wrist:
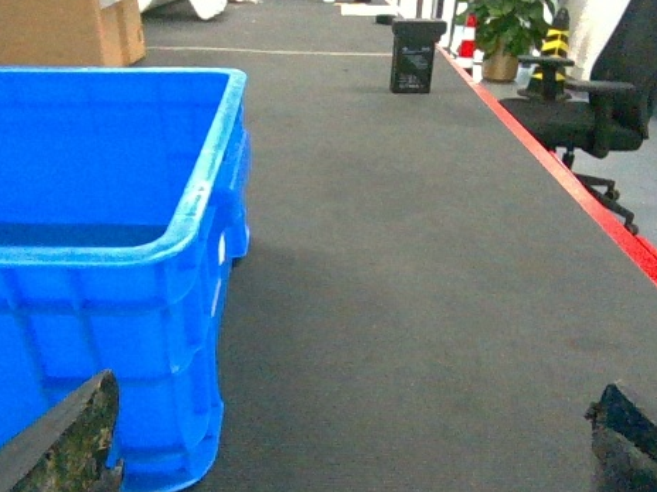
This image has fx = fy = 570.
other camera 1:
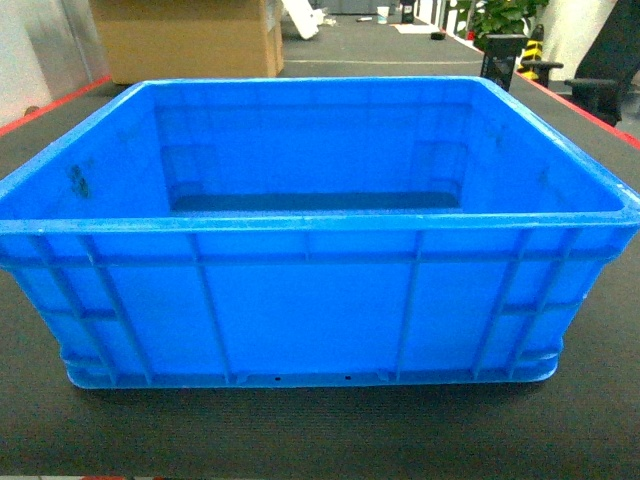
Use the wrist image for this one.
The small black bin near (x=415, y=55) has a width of 7.9 cm.
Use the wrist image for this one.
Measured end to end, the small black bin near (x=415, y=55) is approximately 13.9 cm.
